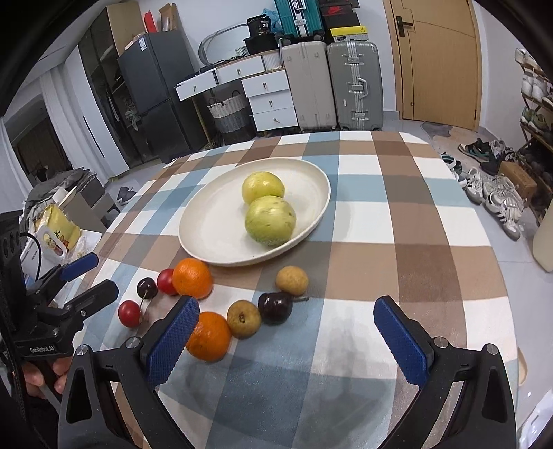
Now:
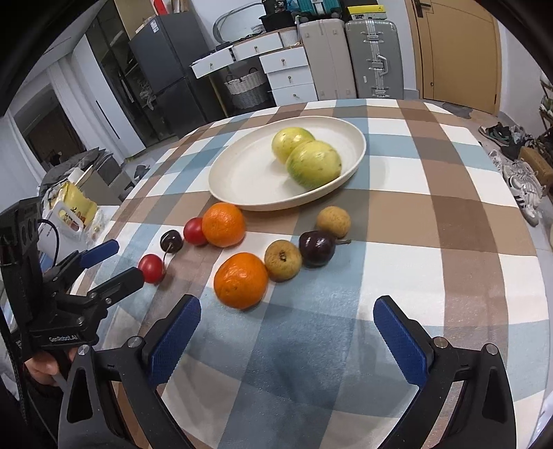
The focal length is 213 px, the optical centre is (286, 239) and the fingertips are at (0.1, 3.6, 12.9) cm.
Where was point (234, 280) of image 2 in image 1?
[200, 339]
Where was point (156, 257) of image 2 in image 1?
[134, 303]
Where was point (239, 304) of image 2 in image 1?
[206, 357]
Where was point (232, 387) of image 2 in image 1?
[204, 425]
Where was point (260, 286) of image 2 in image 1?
[223, 342]
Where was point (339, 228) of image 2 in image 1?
[295, 290]
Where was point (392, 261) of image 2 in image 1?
[348, 318]
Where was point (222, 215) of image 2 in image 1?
[189, 272]
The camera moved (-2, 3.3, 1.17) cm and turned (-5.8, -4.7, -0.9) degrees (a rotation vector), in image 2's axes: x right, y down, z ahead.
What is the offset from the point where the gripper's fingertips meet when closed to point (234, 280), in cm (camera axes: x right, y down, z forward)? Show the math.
Same point in image 1: (200, 339)
Lens distortion: too large to triangulate
Depth by eye ≈ 14.3 cm
Right of the camera ≈ -3.6 cm
Down from the camera ≈ 2.9 cm
From the fingertips = (right, down, depth) − fingertips = (-3.6, 2.9, 14.3) − (0.1, 3.6, 12.9) = (-3.7, -0.7, 1.4) cm
Would closing now pinch that exact spot? no
